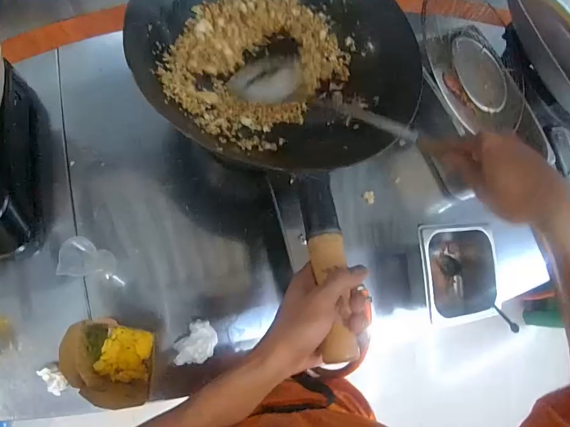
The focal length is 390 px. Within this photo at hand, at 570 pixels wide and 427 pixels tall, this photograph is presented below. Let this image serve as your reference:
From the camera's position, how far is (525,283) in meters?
0.814

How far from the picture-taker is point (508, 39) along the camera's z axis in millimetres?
670

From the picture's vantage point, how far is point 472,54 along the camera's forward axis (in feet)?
2.159

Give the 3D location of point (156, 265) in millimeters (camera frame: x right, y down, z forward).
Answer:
(-304, 123, 871)

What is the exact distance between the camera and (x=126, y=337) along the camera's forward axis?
529 mm

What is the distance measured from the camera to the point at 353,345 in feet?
1.117

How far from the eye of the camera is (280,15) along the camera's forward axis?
0.560 metres

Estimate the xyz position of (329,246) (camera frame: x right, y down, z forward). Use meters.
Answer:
(0.044, 0.032, 0.376)

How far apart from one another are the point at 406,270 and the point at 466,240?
5.05 inches

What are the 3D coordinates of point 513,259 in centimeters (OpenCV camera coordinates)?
(59.9, 9.3, 86.0)

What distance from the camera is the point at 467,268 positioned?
649 mm

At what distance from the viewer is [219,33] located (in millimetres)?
522

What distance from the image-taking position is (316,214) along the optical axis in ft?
1.296
